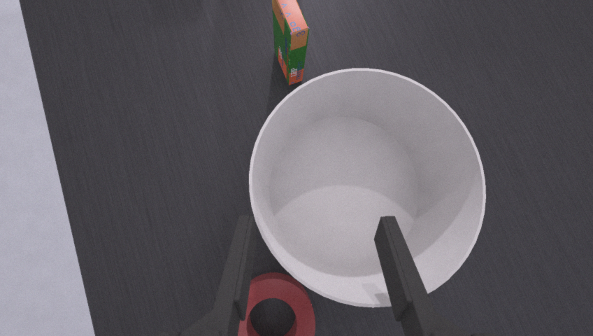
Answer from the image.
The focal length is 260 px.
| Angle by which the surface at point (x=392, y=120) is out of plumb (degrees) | 7 |
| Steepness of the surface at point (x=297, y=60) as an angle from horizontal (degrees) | 90 |
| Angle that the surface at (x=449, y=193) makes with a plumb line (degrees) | 6 |
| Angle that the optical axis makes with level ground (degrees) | 80 |
